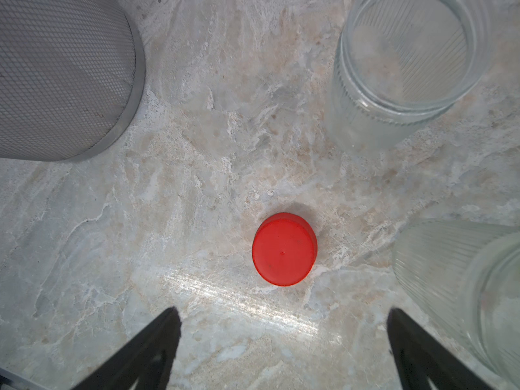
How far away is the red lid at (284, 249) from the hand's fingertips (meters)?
It's 0.128 m.

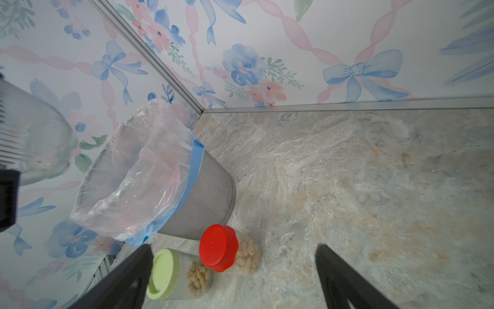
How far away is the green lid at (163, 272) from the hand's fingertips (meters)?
It's 0.317 m.

